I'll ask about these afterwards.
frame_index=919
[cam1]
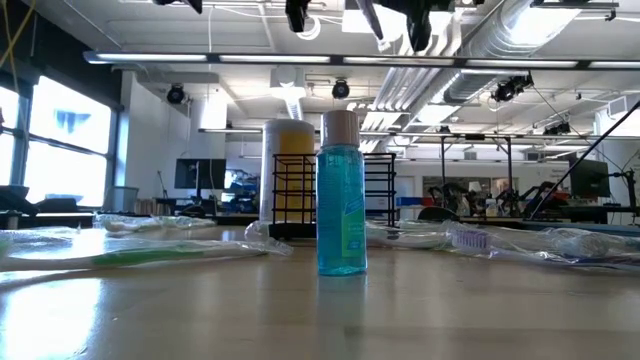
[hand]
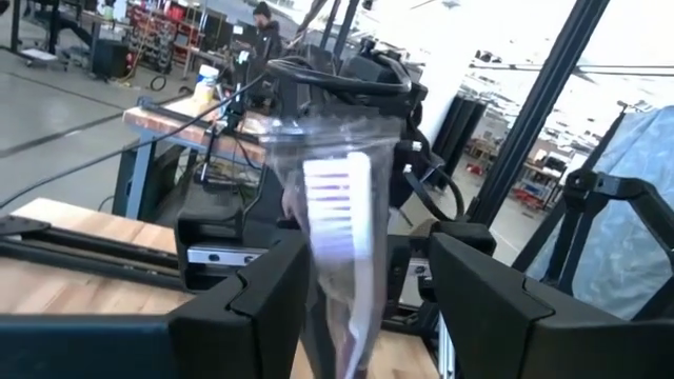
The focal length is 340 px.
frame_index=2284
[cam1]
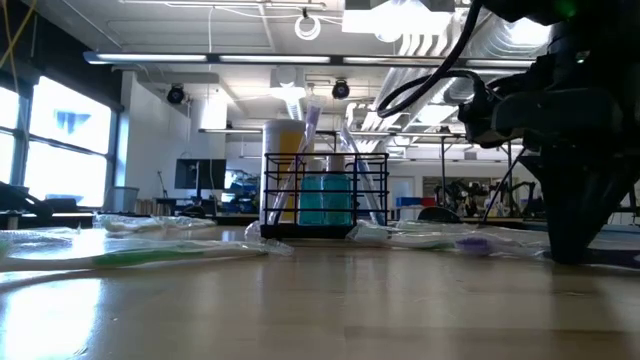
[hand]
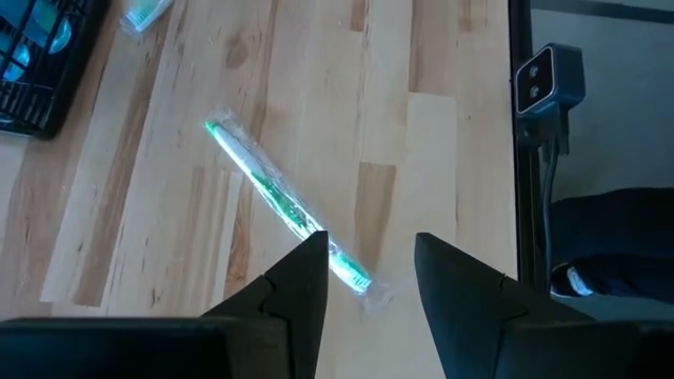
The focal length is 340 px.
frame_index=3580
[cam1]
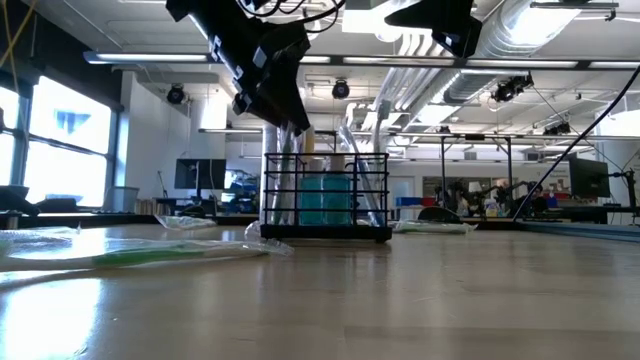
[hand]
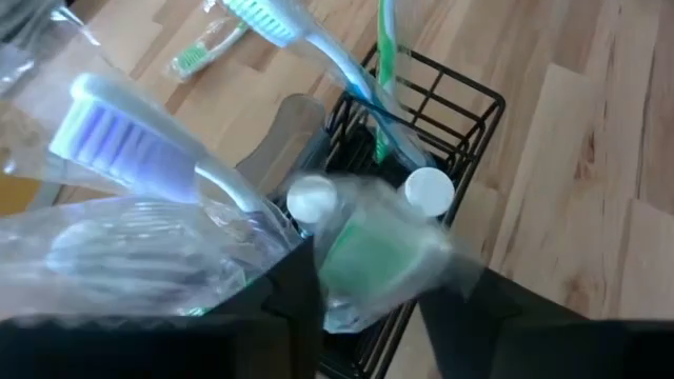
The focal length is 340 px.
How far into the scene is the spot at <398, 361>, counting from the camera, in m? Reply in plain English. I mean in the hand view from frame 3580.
Roughly 0.22 meters.

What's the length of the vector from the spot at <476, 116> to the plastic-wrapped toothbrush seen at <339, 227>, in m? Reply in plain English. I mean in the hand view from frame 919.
Best guess: 4.95 meters.

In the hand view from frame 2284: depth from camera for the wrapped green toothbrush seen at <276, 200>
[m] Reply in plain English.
It's roughly 0.26 meters from the lens.

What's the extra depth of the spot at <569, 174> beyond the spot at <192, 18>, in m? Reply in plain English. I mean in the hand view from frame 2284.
The spot at <569, 174> is farther by 0.92 meters.

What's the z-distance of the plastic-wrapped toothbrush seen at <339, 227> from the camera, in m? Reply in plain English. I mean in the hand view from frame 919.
That's 0.10 meters.

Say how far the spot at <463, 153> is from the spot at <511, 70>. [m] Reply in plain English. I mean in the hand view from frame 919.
Best guess: 1.30 meters.

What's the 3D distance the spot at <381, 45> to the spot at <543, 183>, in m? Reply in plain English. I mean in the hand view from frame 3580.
That's roughly 0.19 meters.

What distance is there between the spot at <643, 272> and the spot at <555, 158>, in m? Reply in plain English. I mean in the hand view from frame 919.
I get 3.10 meters.

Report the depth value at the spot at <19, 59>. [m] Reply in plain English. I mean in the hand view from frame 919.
Estimated at 4.29 meters.

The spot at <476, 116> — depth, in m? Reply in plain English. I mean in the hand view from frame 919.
4.58 meters, roughly.

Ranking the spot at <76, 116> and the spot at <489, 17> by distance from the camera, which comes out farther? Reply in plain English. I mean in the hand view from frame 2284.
Probably the spot at <489, 17>.

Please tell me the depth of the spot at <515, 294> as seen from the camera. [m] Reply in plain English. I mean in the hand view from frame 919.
It's about 0.07 meters away.

